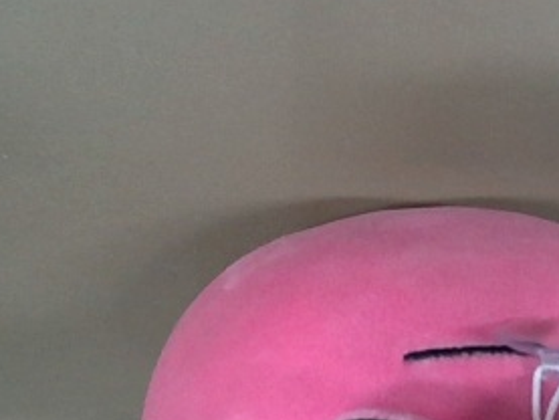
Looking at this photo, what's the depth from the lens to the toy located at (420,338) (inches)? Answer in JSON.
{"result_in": 7.3}
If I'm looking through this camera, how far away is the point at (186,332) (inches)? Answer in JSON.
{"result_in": 9.3}
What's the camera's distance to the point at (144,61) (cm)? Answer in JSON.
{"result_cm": 27.9}
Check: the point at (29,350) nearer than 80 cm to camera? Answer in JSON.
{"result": true}
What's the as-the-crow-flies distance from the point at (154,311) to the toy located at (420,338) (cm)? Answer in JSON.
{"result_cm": 14.6}
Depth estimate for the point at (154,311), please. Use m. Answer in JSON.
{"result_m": 0.307}
